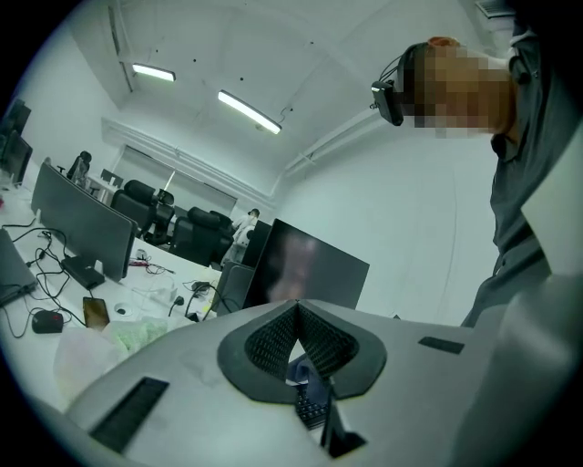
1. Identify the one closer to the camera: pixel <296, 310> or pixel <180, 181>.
pixel <296, 310>
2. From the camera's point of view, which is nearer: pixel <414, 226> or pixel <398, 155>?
pixel <414, 226>
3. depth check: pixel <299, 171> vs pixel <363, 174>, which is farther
pixel <299, 171>
